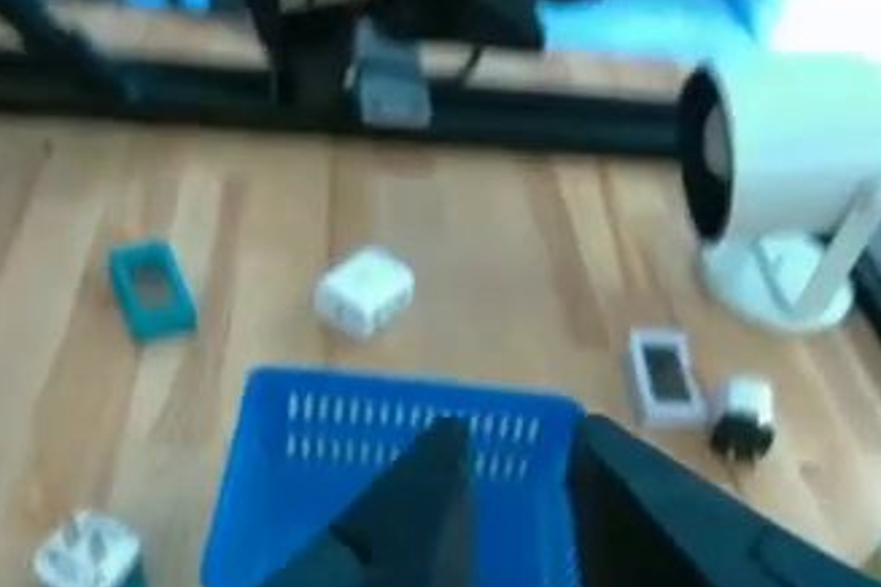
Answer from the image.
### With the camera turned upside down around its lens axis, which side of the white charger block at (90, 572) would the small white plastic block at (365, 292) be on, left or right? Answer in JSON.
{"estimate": "left"}

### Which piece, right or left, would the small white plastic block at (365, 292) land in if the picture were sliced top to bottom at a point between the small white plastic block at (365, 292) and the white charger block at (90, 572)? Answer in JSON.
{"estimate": "right"}

